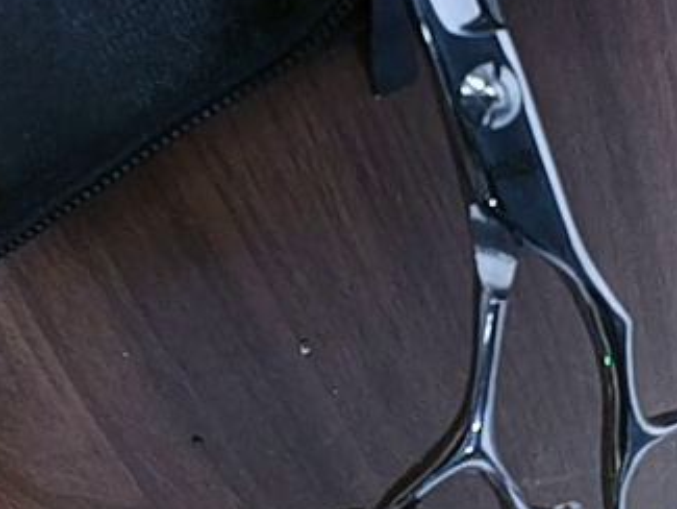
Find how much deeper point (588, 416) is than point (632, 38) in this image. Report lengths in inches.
about 2.2 inches
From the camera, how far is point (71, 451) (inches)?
about 5.2 inches
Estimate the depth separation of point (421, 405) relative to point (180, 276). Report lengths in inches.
about 1.5 inches
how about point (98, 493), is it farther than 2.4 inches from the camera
yes
